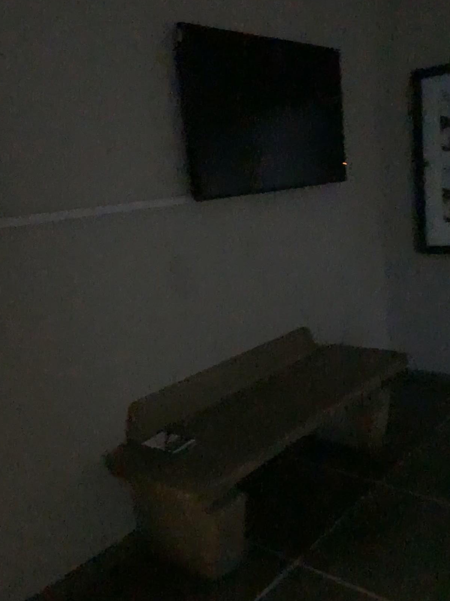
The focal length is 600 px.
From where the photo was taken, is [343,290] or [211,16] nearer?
[211,16]

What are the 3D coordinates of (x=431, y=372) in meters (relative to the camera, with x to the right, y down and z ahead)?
(1.38, 0.48, 4.02)

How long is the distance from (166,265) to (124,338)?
38 cm

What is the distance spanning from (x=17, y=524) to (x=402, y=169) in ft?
10.0

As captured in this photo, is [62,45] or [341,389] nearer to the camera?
[62,45]

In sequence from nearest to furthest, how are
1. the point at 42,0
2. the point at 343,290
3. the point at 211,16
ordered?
the point at 42,0, the point at 211,16, the point at 343,290

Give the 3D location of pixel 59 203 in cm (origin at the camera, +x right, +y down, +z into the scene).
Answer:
(-61, -36, 218)

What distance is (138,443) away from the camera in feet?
7.92

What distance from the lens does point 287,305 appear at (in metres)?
3.30

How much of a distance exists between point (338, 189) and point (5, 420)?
2399 millimetres

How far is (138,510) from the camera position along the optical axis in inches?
99.4

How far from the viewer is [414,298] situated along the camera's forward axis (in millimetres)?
4007

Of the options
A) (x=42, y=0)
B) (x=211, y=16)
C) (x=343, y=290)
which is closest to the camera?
(x=42, y=0)

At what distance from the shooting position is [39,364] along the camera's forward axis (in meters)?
2.16

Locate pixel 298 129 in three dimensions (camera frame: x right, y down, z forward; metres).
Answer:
(0.39, -0.90, 3.13)

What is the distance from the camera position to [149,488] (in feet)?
7.98

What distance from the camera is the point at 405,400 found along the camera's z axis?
146 inches

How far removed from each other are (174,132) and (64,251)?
756 mm

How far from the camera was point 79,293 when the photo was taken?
2.27 metres

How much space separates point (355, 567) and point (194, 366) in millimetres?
1063

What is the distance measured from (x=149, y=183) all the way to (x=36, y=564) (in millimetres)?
1524

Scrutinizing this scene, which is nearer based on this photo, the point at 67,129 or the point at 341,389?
the point at 67,129

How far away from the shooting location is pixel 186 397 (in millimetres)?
2686
